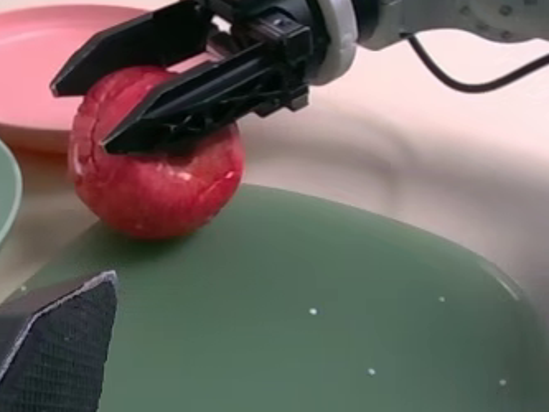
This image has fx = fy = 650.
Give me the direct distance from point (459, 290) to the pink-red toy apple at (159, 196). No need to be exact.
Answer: My estimate is 138 mm.
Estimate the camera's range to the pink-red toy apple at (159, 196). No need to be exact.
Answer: Estimated at 262 mm.
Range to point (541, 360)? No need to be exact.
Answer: It's 258 mm away.
